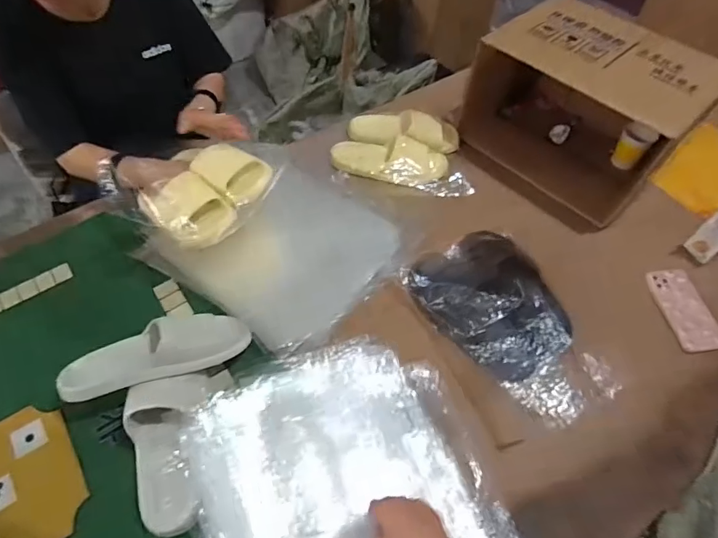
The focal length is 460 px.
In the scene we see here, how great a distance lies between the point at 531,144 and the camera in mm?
1049

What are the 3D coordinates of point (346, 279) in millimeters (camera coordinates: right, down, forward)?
(-22, 18, 797)

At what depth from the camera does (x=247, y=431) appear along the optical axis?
2.107ft

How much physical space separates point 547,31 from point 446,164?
0.301 m

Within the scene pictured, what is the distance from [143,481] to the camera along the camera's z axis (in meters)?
0.627

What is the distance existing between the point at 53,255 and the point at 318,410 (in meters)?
0.560

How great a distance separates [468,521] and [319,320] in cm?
36.6

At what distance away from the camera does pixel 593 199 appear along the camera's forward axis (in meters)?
1.005

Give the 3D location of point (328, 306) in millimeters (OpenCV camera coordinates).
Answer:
(-52, 63, 784)

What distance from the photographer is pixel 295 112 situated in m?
1.461

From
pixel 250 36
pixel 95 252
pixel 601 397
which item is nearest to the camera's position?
pixel 601 397

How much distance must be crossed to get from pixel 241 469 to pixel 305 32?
1.699 meters

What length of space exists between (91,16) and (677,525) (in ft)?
4.099

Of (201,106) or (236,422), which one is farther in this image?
(201,106)

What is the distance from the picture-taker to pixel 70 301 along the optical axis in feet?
2.765

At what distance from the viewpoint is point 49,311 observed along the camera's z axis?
0.820 m

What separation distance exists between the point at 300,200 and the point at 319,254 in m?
0.096

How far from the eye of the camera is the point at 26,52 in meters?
0.841

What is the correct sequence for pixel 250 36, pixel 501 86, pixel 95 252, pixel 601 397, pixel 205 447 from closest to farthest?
pixel 205 447 < pixel 601 397 < pixel 95 252 < pixel 501 86 < pixel 250 36

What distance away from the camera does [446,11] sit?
5.683 ft

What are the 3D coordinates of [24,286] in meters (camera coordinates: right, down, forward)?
(-0.584, 0.031, 0.804)

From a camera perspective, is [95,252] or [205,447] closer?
[205,447]

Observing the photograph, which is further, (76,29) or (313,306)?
(76,29)
